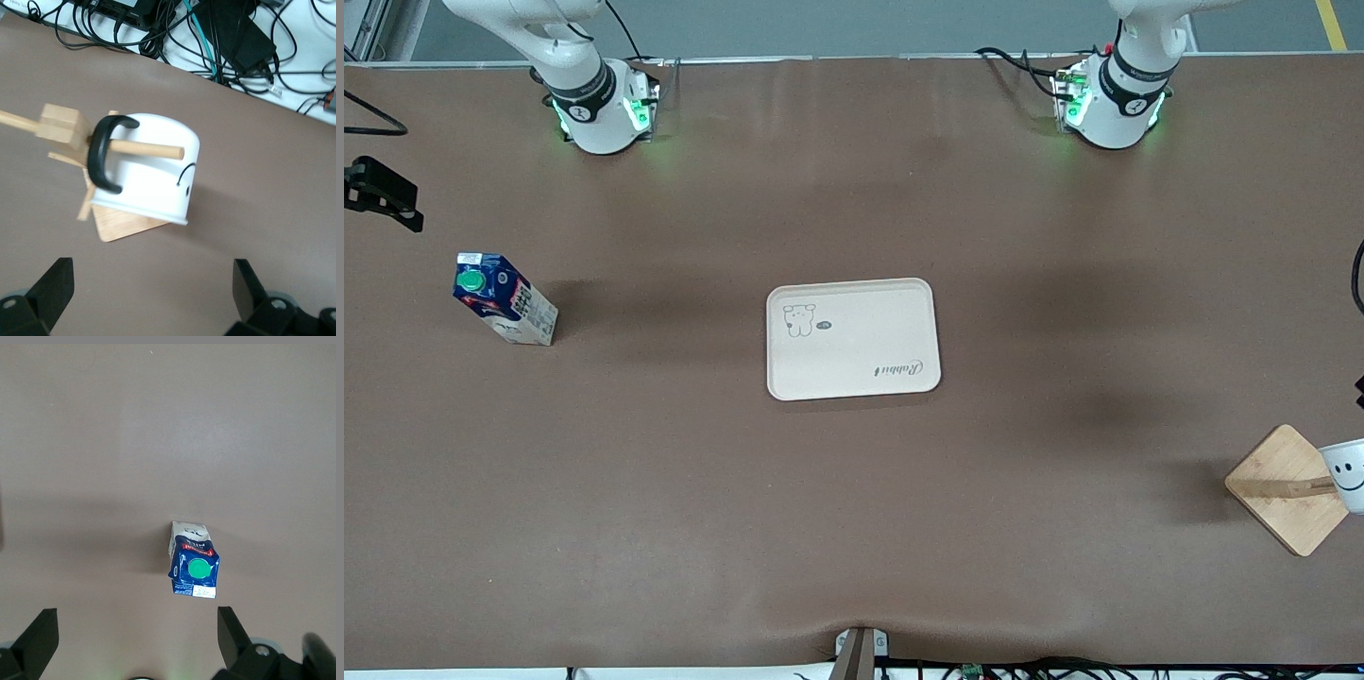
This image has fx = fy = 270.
**sideways offset the milk seen at (193, 567) vs gripper
Roughly is fine. Write numbers in words.**
seventy-four millimetres to the right

**Going 100 millimetres along the direction the fingers point: short of the milk seen at (193, 567) still? Yes or no?**
yes

